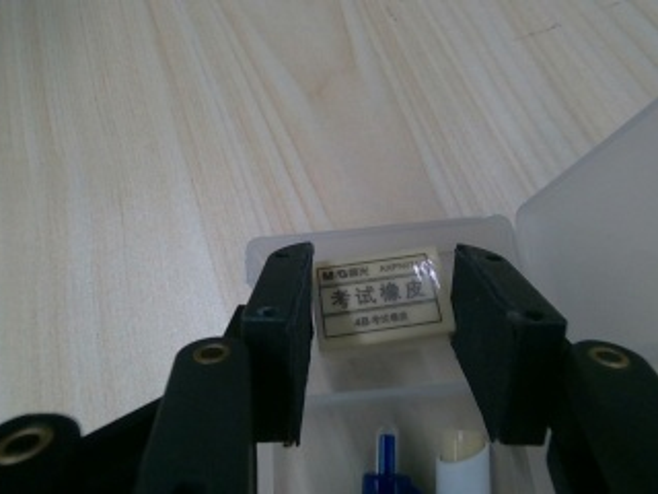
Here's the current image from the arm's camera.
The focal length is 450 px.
What depth does the camera see the surface at (x=513, y=159) at? (Unit: centimeters)

14.7

From where the camera is, is the surface at (x=110, y=268) the more distant one compared to the surface at (x=389, y=48)?

no

Is distance camera to the surface at (x=580, y=138) smaller than 33 cm?

yes

Please report the distance between the lens and the surface at (x=126, y=237). (Unit: centimeters)

14.7

How much distance separates the camera from the surface at (x=1, y=157)? (Unit: centimeters)

16.3

